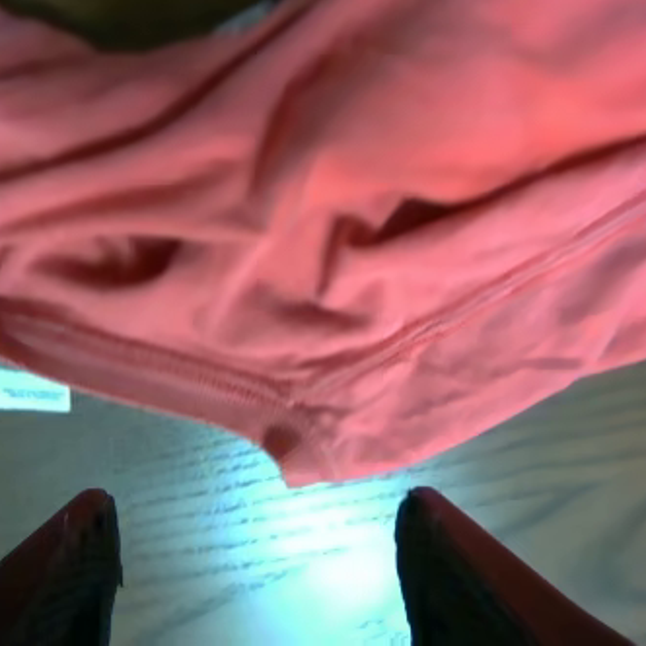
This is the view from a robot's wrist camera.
(1) I'm aiming for the small white label: left or right from here?
Solution: Should be left.
(2) Is the small white label still farther away than 30 cm along the line the tool tip is pointing?
Solution: Nope
